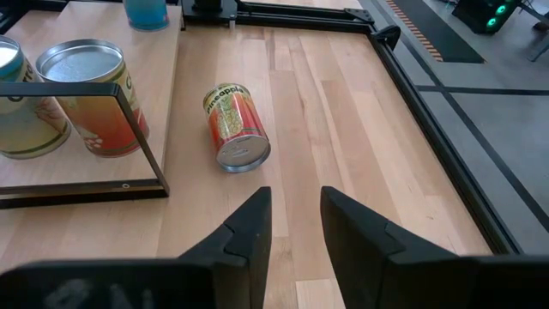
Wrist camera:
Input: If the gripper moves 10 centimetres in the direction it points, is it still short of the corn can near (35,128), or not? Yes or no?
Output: yes
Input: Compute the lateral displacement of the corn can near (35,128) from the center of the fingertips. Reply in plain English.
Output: The lateral shift required before the jaws line up with the corn can near (35,128) is 24.5 centimetres left.
